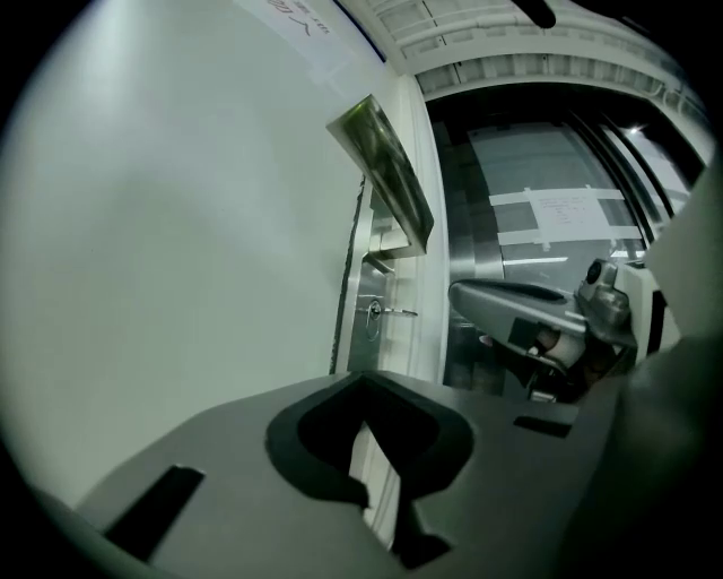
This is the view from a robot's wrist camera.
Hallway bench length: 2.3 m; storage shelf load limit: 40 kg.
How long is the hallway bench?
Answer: The hallway bench is 2.3 m long.
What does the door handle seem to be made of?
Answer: The door handle seems to be made of shiny metal.
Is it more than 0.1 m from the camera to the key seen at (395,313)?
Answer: yes
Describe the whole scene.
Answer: A pale door or panel with a shiny metal handle and a lock fills the left side, with a grey gripper in the foreground. On the right, another grey mechanical device sits in front of dark glass that has a sheet of paper taped to it. A white ribbed ceiling is visible at the top.
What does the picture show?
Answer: It shows a fisheye view of a grey gripper in front of a pale door with a metal handle and lock, with another mechanical device nearby.
